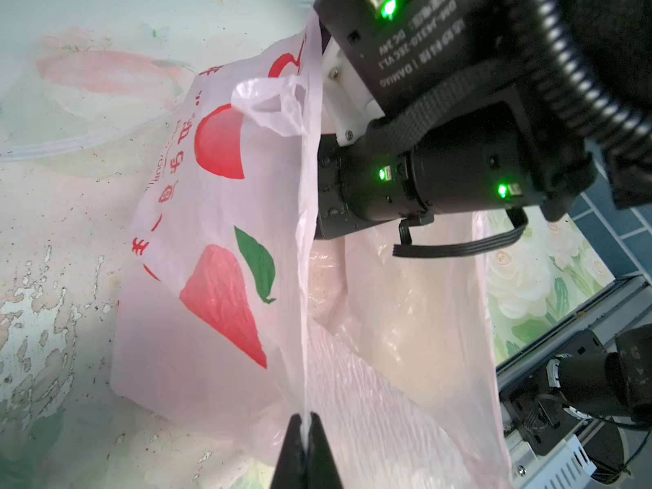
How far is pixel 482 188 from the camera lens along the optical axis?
0.123m

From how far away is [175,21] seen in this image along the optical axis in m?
0.420

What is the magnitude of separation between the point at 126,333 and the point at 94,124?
0.792 ft

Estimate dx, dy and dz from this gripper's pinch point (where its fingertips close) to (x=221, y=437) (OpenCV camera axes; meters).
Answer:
(-0.087, 0.107, 0.140)

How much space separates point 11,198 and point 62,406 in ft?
0.671

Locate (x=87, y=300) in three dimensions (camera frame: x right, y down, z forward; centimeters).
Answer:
(-22.8, 5.0, 24.0)

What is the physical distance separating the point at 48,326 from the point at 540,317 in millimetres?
599

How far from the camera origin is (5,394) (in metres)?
0.194

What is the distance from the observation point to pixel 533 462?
1.038 feet

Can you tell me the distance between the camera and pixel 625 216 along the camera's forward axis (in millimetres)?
541

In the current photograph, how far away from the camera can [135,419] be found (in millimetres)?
216

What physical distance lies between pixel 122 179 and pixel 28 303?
5.70 inches

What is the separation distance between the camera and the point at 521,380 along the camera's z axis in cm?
35.7

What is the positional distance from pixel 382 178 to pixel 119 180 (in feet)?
0.984

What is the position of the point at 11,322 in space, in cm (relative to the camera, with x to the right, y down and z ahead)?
(-27.8, 6.3, 21.5)

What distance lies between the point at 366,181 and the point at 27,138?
15.03 inches

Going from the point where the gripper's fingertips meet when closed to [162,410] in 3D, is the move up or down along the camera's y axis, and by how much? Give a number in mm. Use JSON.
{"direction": "down", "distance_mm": 82}

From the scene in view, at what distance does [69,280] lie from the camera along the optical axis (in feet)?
0.795

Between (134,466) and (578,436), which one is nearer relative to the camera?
(134,466)

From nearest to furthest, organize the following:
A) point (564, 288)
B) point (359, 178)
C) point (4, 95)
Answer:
1. point (359, 178)
2. point (4, 95)
3. point (564, 288)

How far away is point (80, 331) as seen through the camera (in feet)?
0.750

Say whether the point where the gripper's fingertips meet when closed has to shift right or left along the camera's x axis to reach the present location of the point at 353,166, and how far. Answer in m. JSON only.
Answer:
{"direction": "right", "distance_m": 0.023}

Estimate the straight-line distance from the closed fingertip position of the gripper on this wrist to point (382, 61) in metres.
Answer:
0.119

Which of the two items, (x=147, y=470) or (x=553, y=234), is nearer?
(x=147, y=470)

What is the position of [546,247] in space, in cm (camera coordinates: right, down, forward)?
(36.7, 0.7, 49.3)

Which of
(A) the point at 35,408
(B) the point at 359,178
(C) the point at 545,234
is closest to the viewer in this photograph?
(B) the point at 359,178

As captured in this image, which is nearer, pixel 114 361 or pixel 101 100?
pixel 114 361
